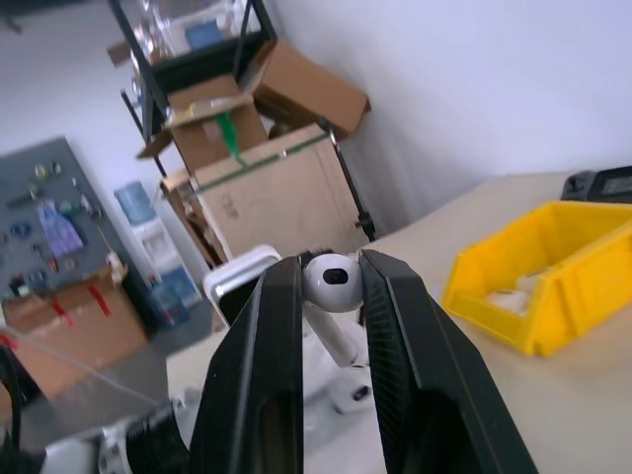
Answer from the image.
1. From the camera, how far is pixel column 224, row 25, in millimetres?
1373
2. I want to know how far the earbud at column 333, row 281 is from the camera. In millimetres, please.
103
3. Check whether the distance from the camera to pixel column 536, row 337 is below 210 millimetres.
No
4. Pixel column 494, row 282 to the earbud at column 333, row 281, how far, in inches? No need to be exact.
15
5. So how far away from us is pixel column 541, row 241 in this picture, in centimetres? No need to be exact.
44
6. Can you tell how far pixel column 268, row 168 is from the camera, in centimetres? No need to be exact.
115
